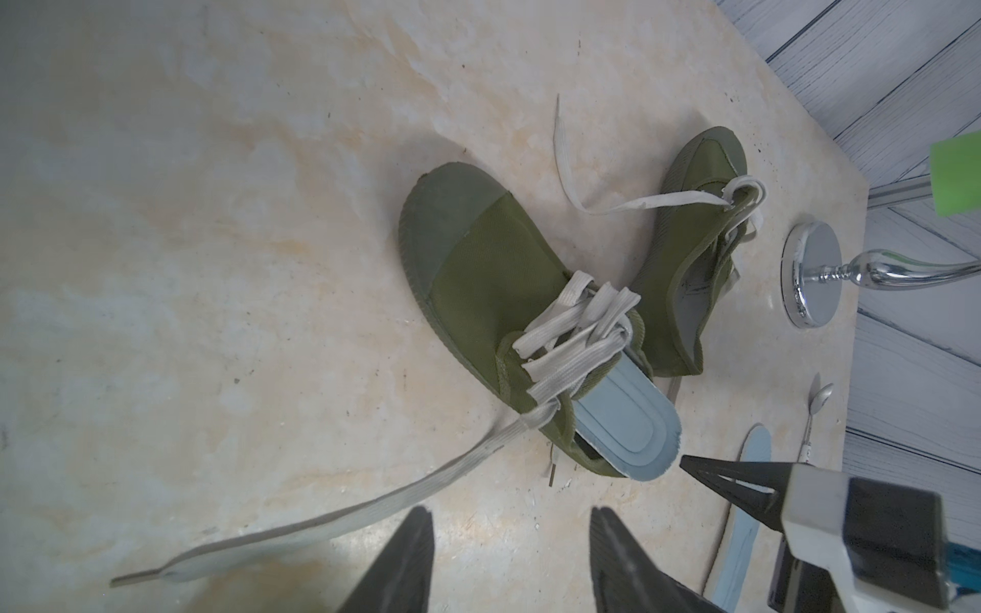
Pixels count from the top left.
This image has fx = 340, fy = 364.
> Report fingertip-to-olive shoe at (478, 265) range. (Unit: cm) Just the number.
14.3
